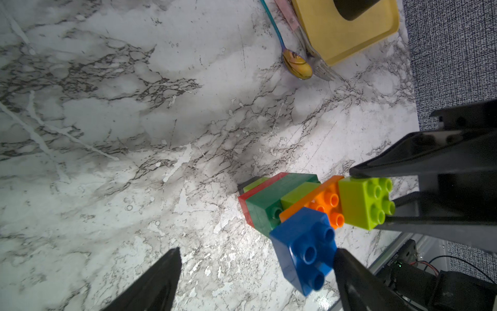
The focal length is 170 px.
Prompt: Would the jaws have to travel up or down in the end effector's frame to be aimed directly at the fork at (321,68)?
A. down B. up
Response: B. up

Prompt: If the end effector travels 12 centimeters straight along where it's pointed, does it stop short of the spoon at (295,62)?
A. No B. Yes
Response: B. Yes

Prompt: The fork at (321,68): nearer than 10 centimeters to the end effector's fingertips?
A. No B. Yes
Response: A. No

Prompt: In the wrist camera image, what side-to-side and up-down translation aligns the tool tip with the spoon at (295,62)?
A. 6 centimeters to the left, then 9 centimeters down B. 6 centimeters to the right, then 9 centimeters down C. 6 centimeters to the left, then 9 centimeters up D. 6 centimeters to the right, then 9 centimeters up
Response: D. 6 centimeters to the right, then 9 centimeters up

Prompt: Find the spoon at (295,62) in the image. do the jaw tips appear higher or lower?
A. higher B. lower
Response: B. lower

